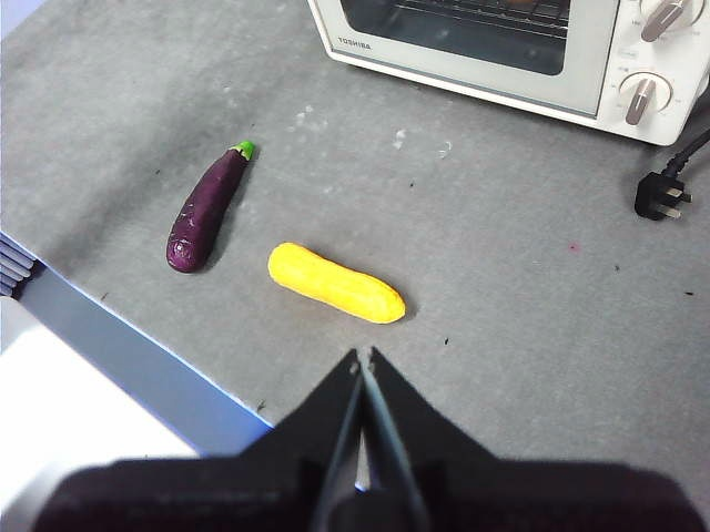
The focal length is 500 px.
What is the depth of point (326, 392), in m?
0.102
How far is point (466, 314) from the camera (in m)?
0.408
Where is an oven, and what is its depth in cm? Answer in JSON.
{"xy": [520, 43], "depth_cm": 41.2}
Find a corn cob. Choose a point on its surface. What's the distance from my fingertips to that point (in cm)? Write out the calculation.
Where the fingertips would meet: pixel (363, 360), depth: about 13.4 cm
Corn cob: pixel (335, 284), depth: about 41.2 cm
Forward = object depth - fingertip depth = 41.2 - 13.4 = 27.8 cm
Right of the fingertips: about -2.3 cm
Down from the fingertips: about -1.0 cm
Distance = sqrt(forward^2 + right^2 + down^2) = sqrt(27.8^2 + (-2.3)^2 + (-1.0)^2) = 27.9 cm
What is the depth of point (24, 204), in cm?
59.8
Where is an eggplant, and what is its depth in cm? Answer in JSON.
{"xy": [205, 207], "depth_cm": 48.6}
